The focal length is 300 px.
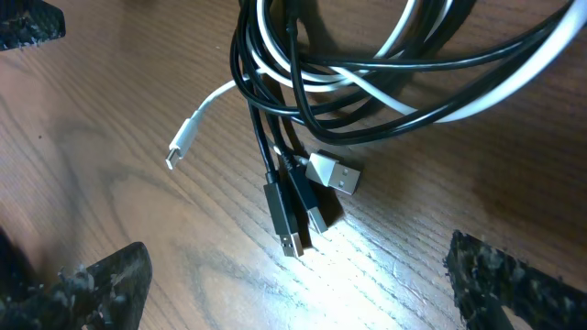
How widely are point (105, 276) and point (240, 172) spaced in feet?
0.35

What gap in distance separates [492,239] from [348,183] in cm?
6.1

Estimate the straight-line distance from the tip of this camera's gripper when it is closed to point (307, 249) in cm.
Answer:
6.3

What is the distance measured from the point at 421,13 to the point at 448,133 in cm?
5.3

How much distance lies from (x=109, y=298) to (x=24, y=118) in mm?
364

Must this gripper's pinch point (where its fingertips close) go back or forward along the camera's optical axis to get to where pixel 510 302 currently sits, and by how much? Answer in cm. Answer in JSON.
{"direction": "back", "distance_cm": 2.6}

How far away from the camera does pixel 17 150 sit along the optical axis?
33.7cm

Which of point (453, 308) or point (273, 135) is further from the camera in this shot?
point (273, 135)

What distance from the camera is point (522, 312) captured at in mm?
65

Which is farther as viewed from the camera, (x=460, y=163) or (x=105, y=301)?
(x=460, y=163)

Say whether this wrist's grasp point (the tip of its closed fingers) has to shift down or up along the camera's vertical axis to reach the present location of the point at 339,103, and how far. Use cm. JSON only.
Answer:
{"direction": "up", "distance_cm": 6.3}

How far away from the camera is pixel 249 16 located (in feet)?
0.47

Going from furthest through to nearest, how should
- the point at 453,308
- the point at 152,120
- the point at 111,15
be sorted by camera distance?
the point at 111,15, the point at 152,120, the point at 453,308

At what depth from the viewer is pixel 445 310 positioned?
0.12 metres

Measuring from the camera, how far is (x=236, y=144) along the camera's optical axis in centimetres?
17.9

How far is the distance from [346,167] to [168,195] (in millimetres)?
134

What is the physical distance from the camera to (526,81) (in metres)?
0.09

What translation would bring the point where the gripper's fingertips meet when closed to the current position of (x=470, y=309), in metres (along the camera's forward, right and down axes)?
(-0.011, 0.051, 0.007)

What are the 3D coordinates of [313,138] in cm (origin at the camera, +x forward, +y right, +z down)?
(15.3, 1.1, -1.3)

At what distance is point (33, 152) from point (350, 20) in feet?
1.17

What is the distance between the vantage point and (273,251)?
0.17 meters

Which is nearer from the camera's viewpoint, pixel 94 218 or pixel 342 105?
pixel 342 105

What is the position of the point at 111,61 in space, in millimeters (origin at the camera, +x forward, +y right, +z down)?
(245, -149, -85)

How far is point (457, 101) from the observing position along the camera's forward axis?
107 mm

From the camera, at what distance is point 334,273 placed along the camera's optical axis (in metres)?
0.15

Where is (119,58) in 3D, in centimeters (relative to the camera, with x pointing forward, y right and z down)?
(23.9, -13.9, -8.6)

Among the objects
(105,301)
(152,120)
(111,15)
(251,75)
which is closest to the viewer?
(105,301)
